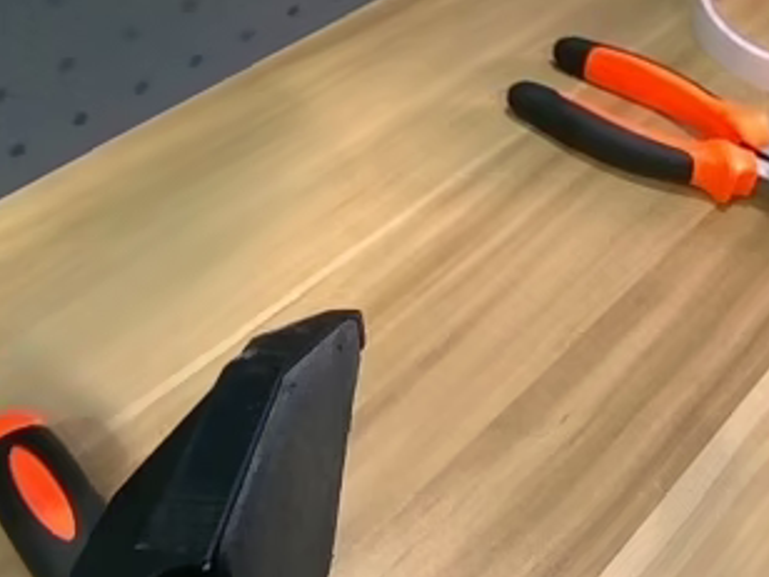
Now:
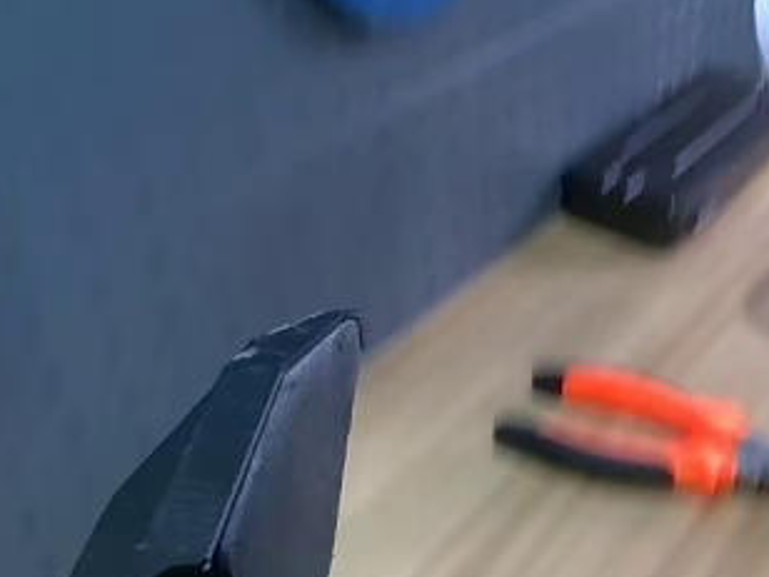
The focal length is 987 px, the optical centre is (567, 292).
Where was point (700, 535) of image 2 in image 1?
[712, 232]
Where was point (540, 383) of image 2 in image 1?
[561, 59]
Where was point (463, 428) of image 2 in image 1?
[476, 84]
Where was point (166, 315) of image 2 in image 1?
out of view
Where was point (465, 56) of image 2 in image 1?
out of view
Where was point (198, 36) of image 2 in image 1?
out of view
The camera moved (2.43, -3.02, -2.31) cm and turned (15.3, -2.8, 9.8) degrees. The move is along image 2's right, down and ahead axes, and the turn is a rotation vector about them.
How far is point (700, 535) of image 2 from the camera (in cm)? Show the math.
Same point in image 1: (712, 232)
Lens distortion: small
Corrected for the turn = (712, 232) rotated by (-15.3, 2.8, -9.8) degrees = (775, 469)
Shift in x = 775 − 700 = 75 px
Pixels from centre = 775 − 567 = 208 px
Depth = (focal length × move right − pixels from centre × move ahead) ÷ shift = (987 × 2.43 − 208 × (-2.31)) ÷ 75 = (2398.41 − (-480.48)) ÷ 75 = 2878.89 ÷ 75 = 38.4 cm
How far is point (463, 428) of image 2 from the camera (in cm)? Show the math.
Same point in image 1: (476, 84)
Lens distortion: small
Corrected for the turn = (476, 84) rotated by (-15.3, 2.8, -9.8) degrees = (515, 364)
Shift in y = 364 − 428 = -64 px
Pixels from centre = 364 − 292 = 72 px
Depth = (focal length × move down − pixels from centre × move ahead) ÷ shift = (987 × (-3.02) − 72 × (-2.31)) ÷ (-64) = (-2980.74 − (-166.32)) ÷ (-64) = -2814.42 ÷ (-64) = 44.0 cm
